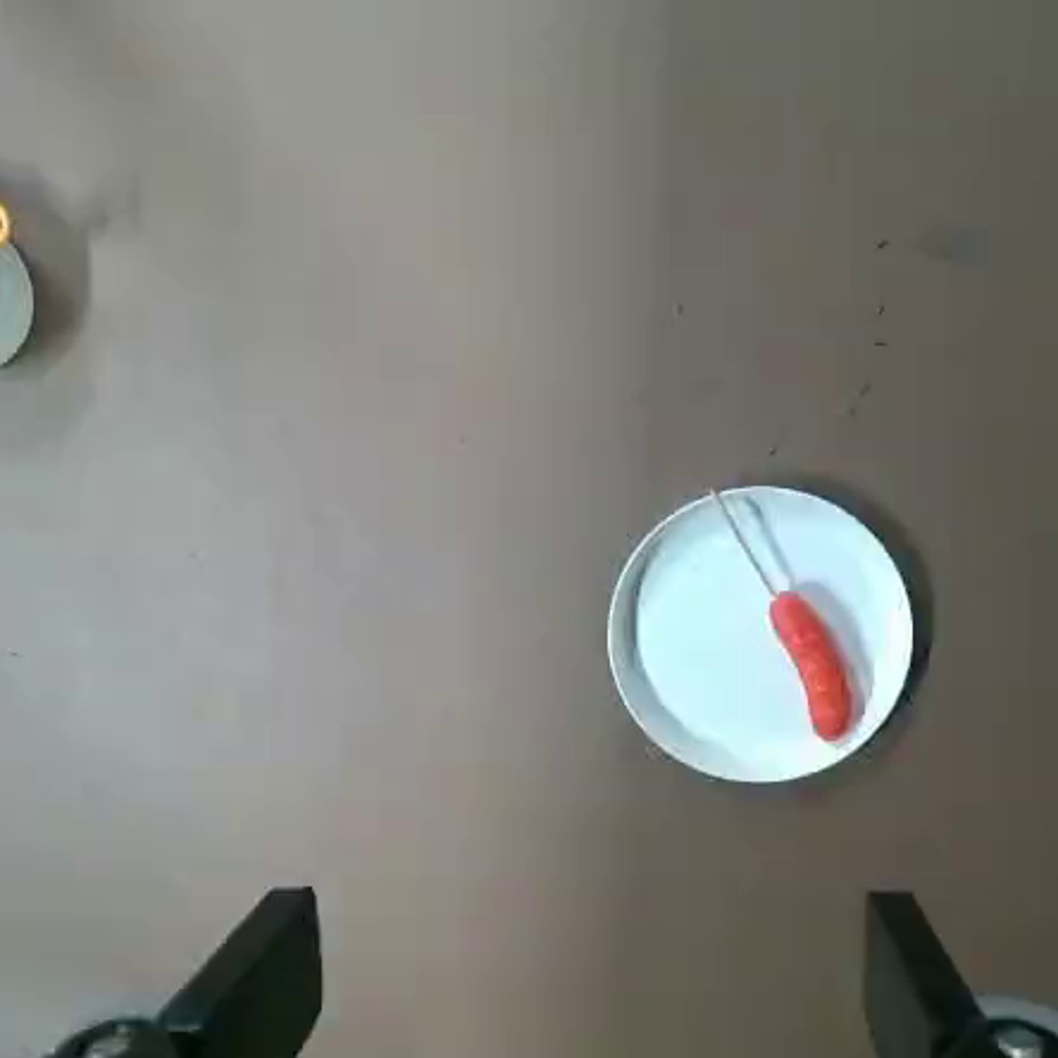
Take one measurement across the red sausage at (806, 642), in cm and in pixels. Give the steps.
True size: about 9.2 cm
Opposite edges: (787, 592), (842, 732)
Apparent size = sqrt((842 - 787)^2 + (732 - 592)^2) = 150 px
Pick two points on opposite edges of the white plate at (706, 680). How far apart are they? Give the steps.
True size: about 18.3 cm
Opposite edges: (608, 633), (911, 633)
Apparent size = 911 - 608 = 303 px
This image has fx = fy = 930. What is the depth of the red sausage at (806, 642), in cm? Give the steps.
Depth = focal length * true size / apparent size = 930 * 9.2 / 150 = 57.0 cm
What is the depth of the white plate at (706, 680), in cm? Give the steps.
Depth = focal length * true size / apparent size = 930 * 18.3 / 303 = 56.2 cm
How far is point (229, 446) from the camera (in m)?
0.58
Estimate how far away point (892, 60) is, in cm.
51.5
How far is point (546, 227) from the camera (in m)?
0.55
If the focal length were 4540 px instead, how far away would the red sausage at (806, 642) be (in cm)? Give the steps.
Depth = focal length * true size / apparent size = 4540 * 9.2 / 150 = 278.5 cm
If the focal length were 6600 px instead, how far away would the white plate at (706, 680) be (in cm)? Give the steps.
Depth = focal length * true size / apparent size = 6600 * 18.3 / 303 = 398.6 cm
